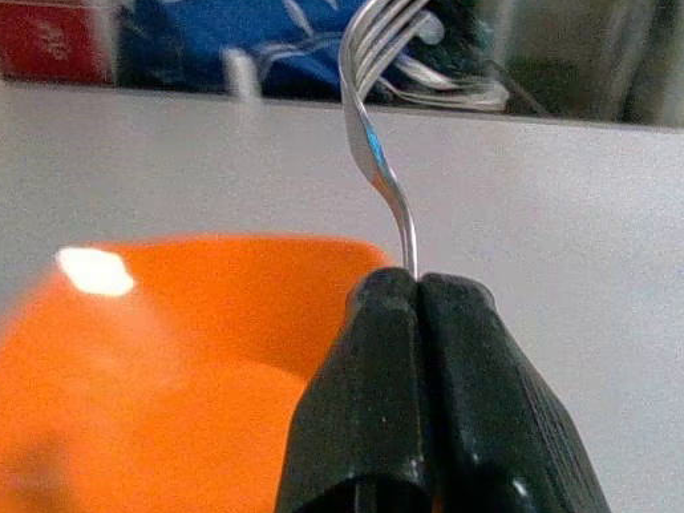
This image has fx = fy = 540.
**Find the distance between the fork at [352, 75] and the camera.**
Around 4.9 inches

**Distance of the orange bowl at [141, 360] from the lens?**
Around 10.5 inches

**Please compute the straight-line distance between the orange bowl at [141, 360] and the fork at [352, 75].**
Around 7.7 inches

**I'd like the distance from the camera to the surface at [161, 35].**
Around 28.2 inches

**Let me know the depth of the surface at [117, 427].**
Around 9.6 inches

**For this image, is the surface at [150, 415] less than 24 inches away from the camera? (yes/no)**
Yes

**What is the distance between the camera and the surface at [110, 419]?**
Around 9.5 inches

**Estimate the camera's range to the surface at [427, 360].**
Around 2.9 inches

